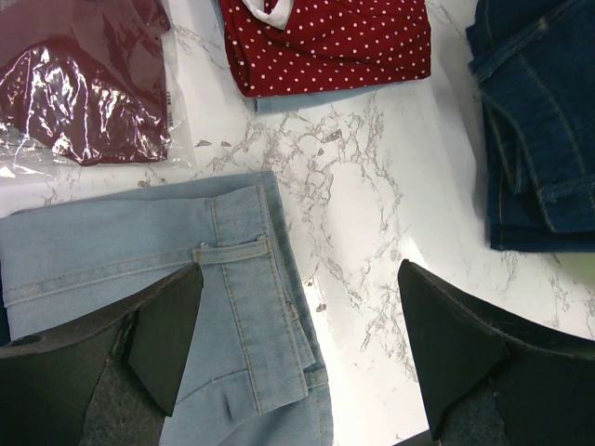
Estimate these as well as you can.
Prompt: Which horizontal direction in the frame should the gripper slide to line up with the dark jeans at column 532, row 65?
Response: right

Prompt: Should the gripper translate right or left in the image frame to decrease separation from the red polka-dot cloth at column 336, row 44?
Response: right

Prompt: Keeping the dark jeans at column 532, row 65 where it is, which way must the maroon garment at column 84, row 70 be moved to reach it, right or left?
Response: right

Prompt: Would a 40 centimetres advance of the gripper push its fingertips past the spot where they're even with the maroon garment at column 84, row 70?
Response: yep

